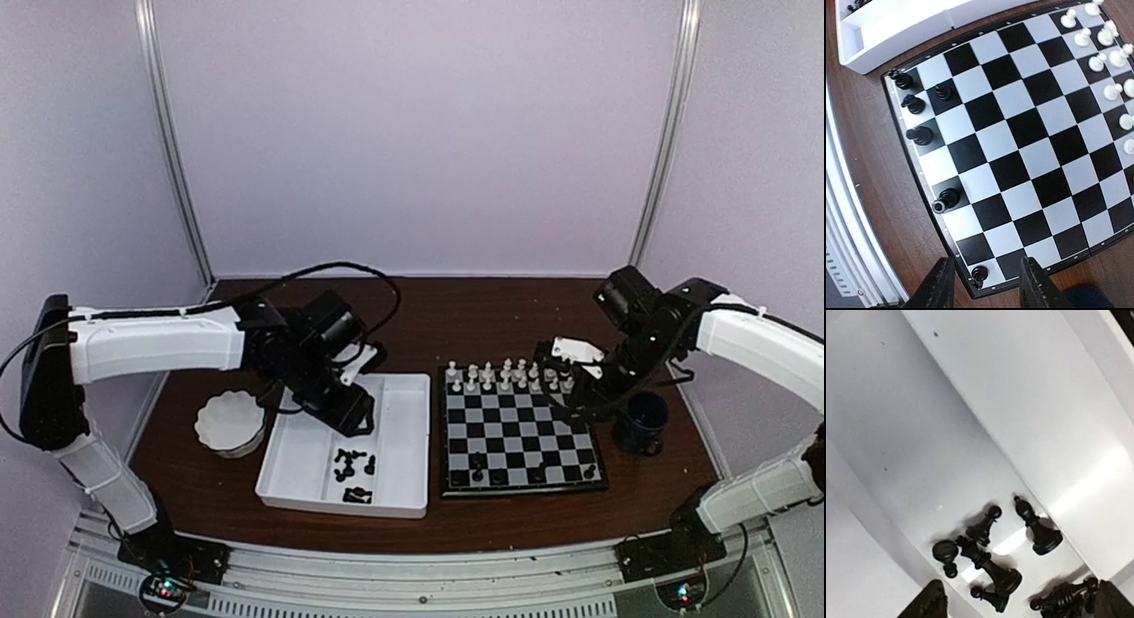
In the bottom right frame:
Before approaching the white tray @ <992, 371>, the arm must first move 1.7 cm to the left and 4.8 cm up.
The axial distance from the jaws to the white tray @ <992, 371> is 11.0 cm.
